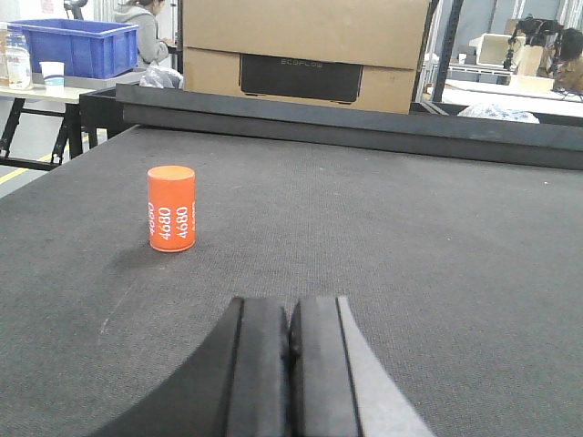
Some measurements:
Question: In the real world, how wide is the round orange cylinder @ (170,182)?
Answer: about 4.4 cm

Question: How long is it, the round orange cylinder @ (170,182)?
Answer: about 8.8 cm

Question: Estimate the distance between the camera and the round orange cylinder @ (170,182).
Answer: about 43.6 cm

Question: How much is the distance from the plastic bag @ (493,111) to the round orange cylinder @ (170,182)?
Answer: about 151.6 cm

